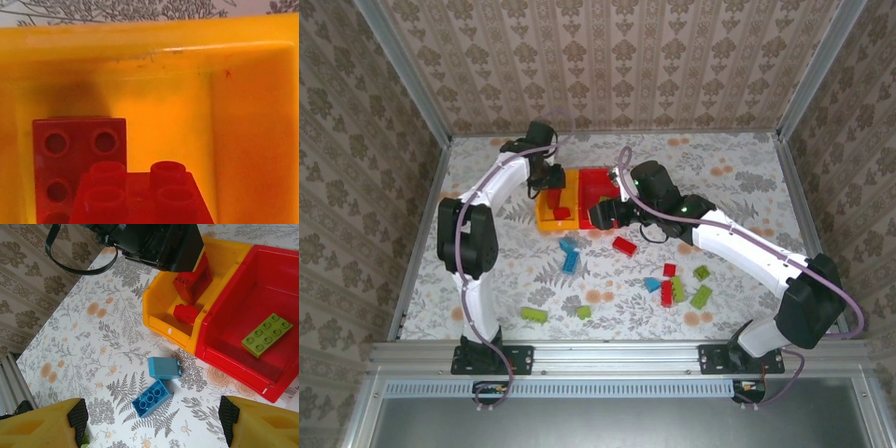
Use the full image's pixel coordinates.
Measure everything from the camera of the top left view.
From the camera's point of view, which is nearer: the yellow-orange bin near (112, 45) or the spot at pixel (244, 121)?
The yellow-orange bin near (112, 45) sits closer.
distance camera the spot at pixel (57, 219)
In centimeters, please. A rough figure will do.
Estimated at 12 cm.
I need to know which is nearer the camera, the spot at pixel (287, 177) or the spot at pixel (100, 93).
Closer: the spot at pixel (287, 177)
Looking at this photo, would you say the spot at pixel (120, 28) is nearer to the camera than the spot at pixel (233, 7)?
Yes.
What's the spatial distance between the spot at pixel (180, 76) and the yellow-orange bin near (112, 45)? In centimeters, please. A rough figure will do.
About 8 cm, straight-line.
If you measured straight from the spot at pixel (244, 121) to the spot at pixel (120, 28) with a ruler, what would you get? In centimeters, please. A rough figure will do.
roughly 7 cm
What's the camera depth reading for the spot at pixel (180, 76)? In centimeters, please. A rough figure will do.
Close to 19 cm.
